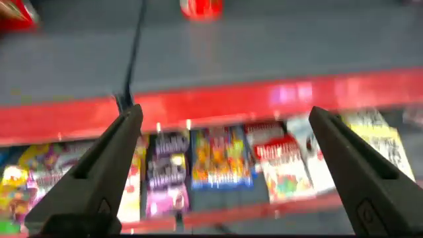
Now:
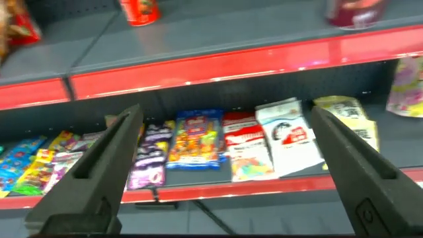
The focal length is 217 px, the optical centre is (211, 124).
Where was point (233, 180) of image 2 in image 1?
[271, 200]
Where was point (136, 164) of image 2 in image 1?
[151, 184]
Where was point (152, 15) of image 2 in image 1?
[216, 5]
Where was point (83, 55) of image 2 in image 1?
[134, 59]
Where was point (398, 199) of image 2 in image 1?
on the gripper
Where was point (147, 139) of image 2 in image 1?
[157, 151]
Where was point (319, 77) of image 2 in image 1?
hidden
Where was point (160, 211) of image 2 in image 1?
hidden
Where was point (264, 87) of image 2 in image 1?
hidden
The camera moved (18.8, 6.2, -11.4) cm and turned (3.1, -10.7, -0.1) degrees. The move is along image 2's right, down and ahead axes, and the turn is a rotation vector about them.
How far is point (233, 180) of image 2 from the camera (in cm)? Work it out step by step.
Same point in image 1: (271, 200)
Lens distortion: small
Corrected for the turn = (271, 200) rotated by (-3.1, 10.7, 0.1) degrees = (319, 220)
Disparity in x = 319 - 233 = 86 px
Pixels from centre = 319 - 211 = 108 px
Depth = (focal length · move right - pixels from centre · move ahead) / disparity = (217 · 18.8 - 108 · (-11.4)) / 86 = (4079.6 - (-1231.2)) / 86 = 5310.8 / 86 = 61.8 cm
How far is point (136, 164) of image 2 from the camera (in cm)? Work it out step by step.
Same point in image 1: (151, 184)
Lens distortion: small
Corrected for the turn = (151, 184) rotated by (-3.1, 10.7, 0.1) degrees = (192, 195)
Disparity in x = 192 - 136 = 56 px
Pixels from centre = 192 - 211 = -19 px
Depth = (focal length · move right - pixels from centre · move ahead) / disparity = (217 · 18.8 - (-19) · (-11.4)) / 56 = (4079.6 - 216.6) / 56 = 3863 / 56 = 69.0 cm
